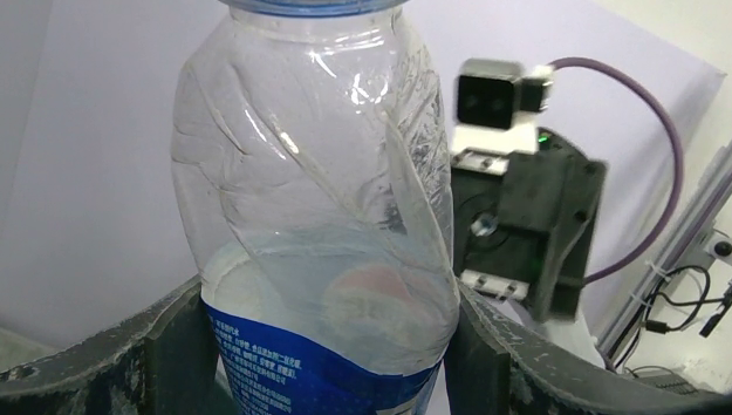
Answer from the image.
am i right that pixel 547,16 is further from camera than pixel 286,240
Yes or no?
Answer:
Yes
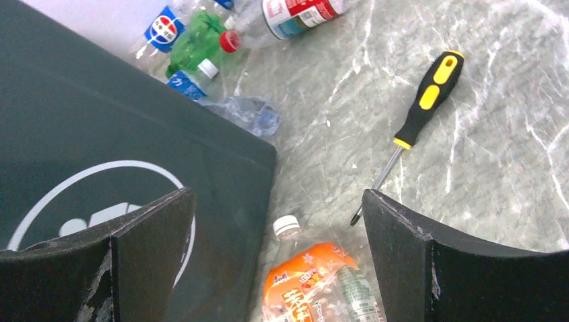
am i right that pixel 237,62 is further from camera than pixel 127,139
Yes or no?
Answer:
Yes
